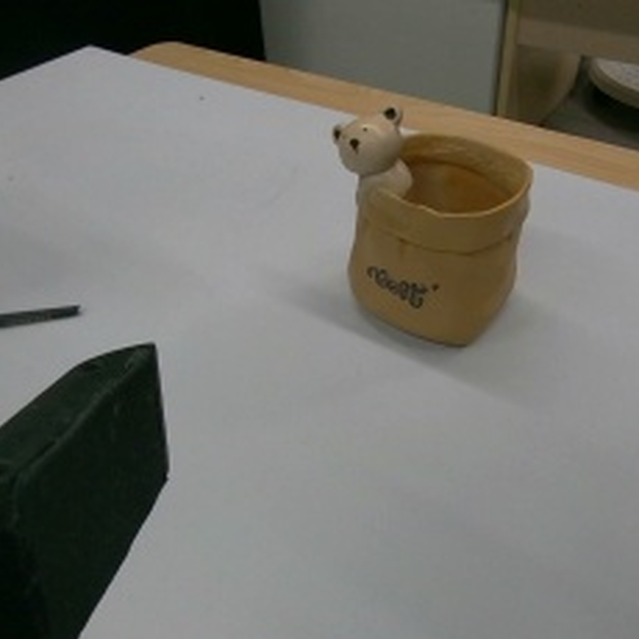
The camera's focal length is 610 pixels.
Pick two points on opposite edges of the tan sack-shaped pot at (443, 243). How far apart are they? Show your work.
True size ≈ 9.5 cm
Edge pixels: (379, 319), (450, 138)
Size in the image = sqrt((450 - 379)^2 + (319 - 138)^2) = 194 px
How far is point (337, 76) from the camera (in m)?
1.676
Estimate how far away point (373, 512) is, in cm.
23.3
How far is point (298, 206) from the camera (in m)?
0.394
